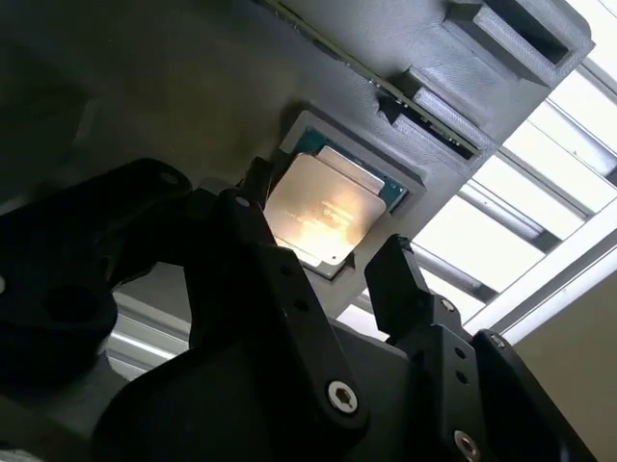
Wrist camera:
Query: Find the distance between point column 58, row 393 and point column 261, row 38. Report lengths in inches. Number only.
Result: 4.7
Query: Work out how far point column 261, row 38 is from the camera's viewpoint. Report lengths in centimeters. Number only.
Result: 13.2
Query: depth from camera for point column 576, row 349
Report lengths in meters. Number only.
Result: 0.235
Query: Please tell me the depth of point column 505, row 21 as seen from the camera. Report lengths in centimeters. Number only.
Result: 11.4
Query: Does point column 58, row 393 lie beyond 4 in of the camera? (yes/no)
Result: No
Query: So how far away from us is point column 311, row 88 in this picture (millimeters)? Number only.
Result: 140
